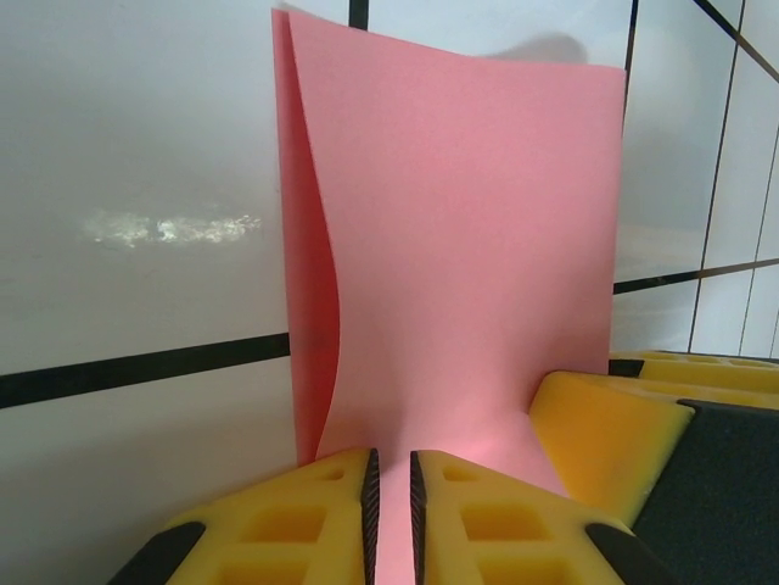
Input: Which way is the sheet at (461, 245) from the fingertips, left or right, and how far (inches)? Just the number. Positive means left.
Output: -0.6
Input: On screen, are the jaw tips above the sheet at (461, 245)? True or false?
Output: false
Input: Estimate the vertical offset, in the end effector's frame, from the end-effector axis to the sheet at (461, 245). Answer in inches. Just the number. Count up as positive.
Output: 1.4
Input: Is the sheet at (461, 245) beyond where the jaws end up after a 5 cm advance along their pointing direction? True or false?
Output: false
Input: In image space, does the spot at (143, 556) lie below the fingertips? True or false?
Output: true
